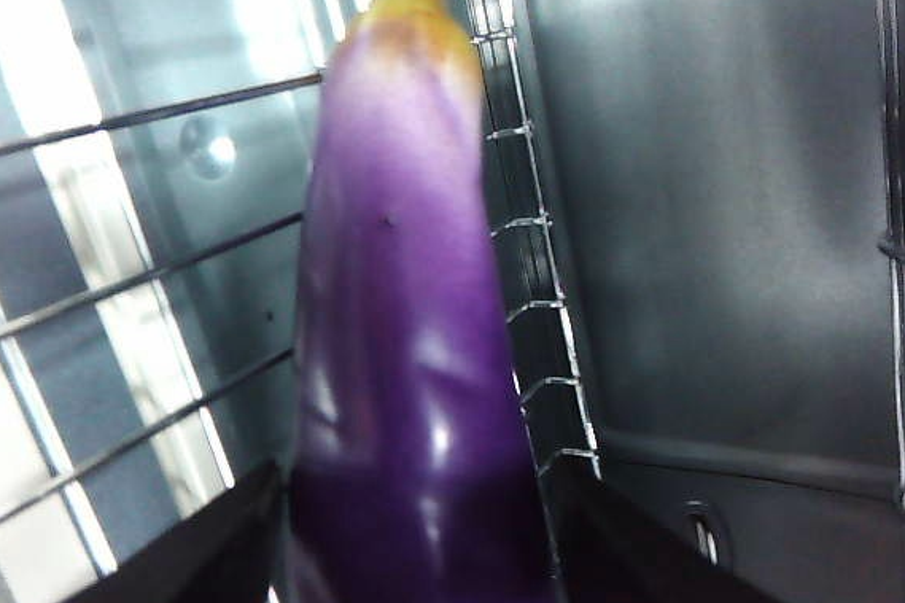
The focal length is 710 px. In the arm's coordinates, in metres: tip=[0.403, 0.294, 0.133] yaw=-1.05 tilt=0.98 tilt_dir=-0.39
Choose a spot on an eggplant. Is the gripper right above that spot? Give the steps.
Eggplant: pixel (403, 330)
Where the gripper would land: (113, 460)
Error right in the image ≈ -0.022 m (measured parallel to the ground, though from here the point appears right of the landing spot)
Error up in the image ≈ 0.023 m
Image right, in the arm's axes = (cos(yaw), sin(yaw)) = (cos(-1.05), sin(-1.05)) = (0.498, -0.867)
Image up, in the arm's axes = (-sin(yaw), cos(yaw)) = (0.867, 0.498)
Move = error right × image right + error up × image up = -0.022 × (0.498, -0.867) + 0.023 × (0.867, 0.498) = (0.009, 0.031) m
Goal = tip + move = (0.403, 0.294) + (0.009, 0.031) = (0.412, 0.325) m
Length of the move = √(0.009² + 0.031²) = 0.032 m
Lined up (within 0.02 m)? 0.032 ≥ 0.02, so no
